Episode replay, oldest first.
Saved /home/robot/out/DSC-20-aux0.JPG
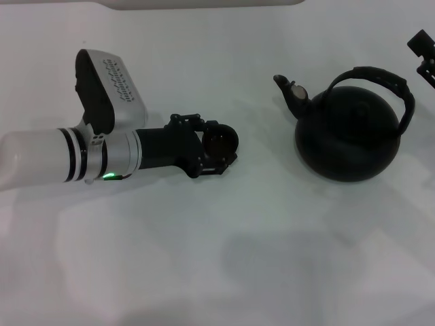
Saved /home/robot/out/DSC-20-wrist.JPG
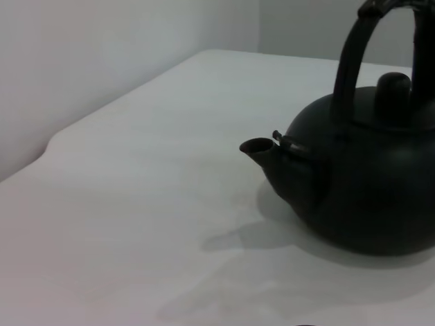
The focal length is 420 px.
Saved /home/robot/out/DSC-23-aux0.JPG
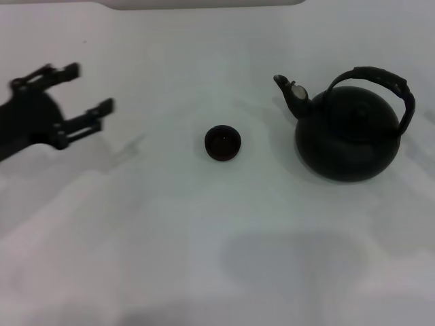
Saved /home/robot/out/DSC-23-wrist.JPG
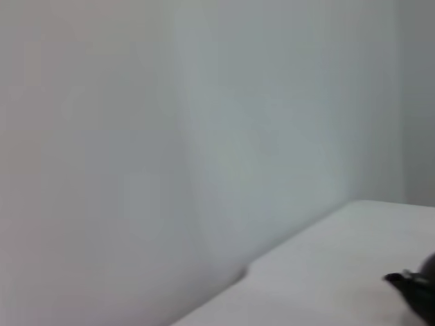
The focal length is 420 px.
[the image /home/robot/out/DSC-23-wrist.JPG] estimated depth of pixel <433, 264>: 17.1 inches
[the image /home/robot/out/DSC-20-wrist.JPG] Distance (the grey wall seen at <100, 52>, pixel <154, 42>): 4.8 inches
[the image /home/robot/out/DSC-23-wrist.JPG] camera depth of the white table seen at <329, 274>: 23.9 inches
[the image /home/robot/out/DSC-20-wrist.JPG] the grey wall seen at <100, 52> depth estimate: 20.3 inches
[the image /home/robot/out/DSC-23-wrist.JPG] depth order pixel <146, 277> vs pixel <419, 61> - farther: Pixel <419, 61>
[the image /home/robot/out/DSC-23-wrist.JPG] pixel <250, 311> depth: 21.0 inches
